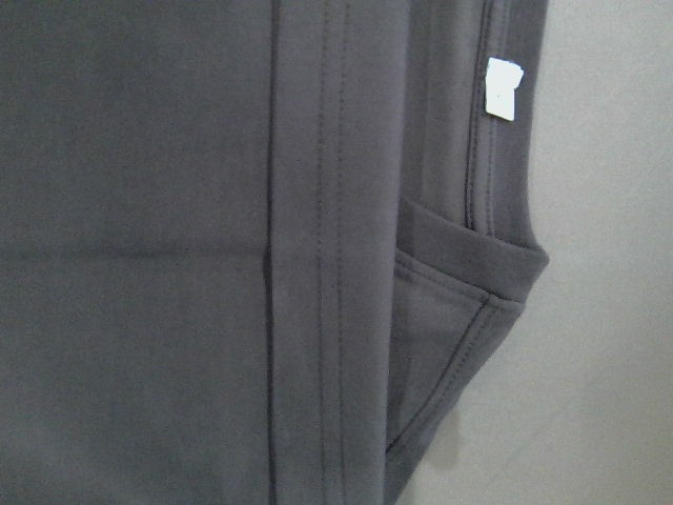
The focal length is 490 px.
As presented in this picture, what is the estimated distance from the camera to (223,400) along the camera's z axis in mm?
149

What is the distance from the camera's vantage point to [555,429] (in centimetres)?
17.7

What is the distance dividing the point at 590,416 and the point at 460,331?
0.06 m

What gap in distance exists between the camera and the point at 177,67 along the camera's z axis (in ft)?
0.47

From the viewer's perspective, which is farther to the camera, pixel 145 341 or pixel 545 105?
pixel 545 105

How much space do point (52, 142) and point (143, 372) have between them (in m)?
0.07

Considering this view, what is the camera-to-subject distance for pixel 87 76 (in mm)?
138

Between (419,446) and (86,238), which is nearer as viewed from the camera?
(86,238)

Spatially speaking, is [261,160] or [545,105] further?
[545,105]

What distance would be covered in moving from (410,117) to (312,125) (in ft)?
0.11

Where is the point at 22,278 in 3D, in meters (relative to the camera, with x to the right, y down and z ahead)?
(-0.089, 0.008, 0.136)

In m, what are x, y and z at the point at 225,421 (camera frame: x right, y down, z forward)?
(-0.035, 0.052, 0.150)

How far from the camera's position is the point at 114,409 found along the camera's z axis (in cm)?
14.2

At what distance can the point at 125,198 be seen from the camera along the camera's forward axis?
0.462 ft

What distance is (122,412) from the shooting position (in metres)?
0.14

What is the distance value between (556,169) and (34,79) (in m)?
0.17

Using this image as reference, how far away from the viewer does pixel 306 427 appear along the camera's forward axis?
154mm

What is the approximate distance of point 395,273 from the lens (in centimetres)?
16.1

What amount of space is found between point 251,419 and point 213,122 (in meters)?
0.09

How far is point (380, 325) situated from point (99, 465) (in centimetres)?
9.3

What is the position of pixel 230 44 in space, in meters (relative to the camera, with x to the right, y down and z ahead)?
(-0.032, -0.062, 0.146)
